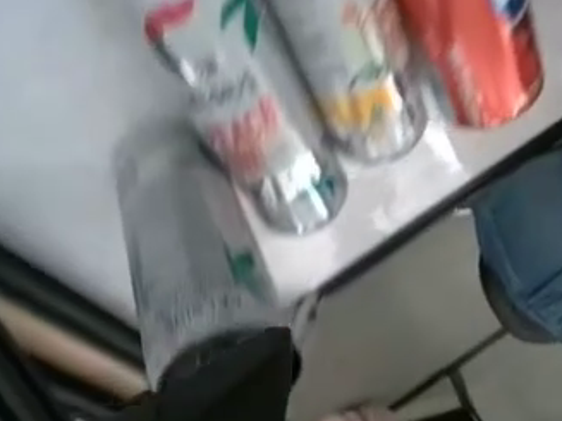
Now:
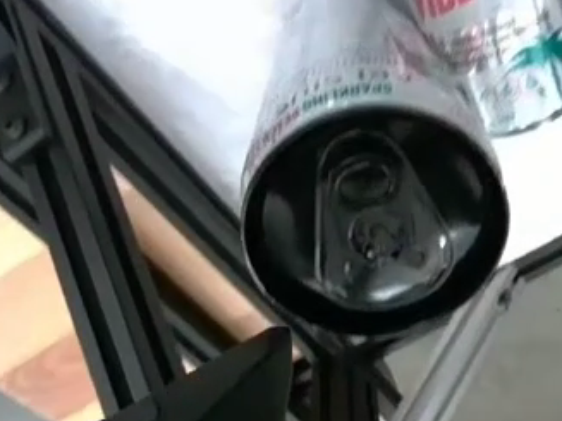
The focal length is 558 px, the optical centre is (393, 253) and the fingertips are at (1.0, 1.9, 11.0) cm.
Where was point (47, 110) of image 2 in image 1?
out of view
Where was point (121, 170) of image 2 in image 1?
out of view
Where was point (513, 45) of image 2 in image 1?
[293, 186]
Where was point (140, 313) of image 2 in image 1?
[32, 391]
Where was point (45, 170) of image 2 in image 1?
out of view
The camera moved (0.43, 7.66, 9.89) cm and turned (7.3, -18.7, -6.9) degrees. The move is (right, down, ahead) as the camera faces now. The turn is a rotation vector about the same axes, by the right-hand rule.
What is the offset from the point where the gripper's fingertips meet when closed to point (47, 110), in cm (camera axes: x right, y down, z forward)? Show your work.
Match in image 1: out of view, so can't triangulate
Depth by eye ≈ 19.4 cm
Right of the camera ≈ -12.2 cm
Down from the camera ≈ -5.0 cm
Offset = (right, down, depth) - fingertips = (-12.2, -5.0, 19.4) - (1.0, 1.9, 11.0) = (-13.2, -6.9, 8.4) cm
Between the fingers? no
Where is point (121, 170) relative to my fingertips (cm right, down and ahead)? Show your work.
Match in image 1: out of view, so can't triangulate
Depth by eye ≈ 25.0 cm
Right of the camera = (x - centre x) · depth / focal length = (121 - 393) · 25.0 / 558 = -12.2 cm
Down from the camera = (y - centre y) · depth / focal length = (170 - 253) · 25.0 / 558 = -3.7 cm
Offset = (right, down, depth) - fingertips = (-12.2, -3.7, 25.0) - (1.0, 1.9, 11.0) = (-13.2, -5.6, 14.0) cm
Between the fingers? no
